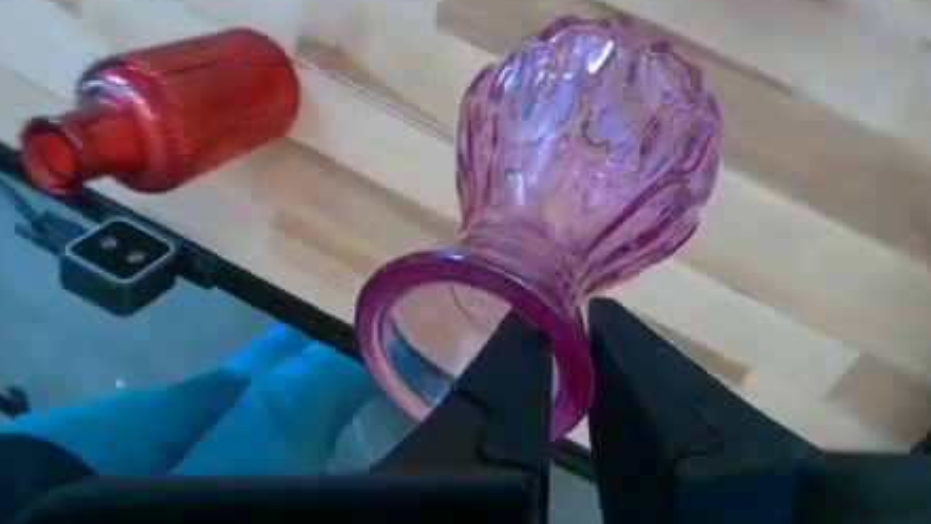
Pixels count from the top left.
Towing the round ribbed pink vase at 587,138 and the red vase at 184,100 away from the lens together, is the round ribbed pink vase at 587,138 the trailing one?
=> yes
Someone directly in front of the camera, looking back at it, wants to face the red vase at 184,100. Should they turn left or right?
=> right
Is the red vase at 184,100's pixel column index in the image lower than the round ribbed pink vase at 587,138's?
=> yes
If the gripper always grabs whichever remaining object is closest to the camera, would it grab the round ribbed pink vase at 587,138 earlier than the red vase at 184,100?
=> yes
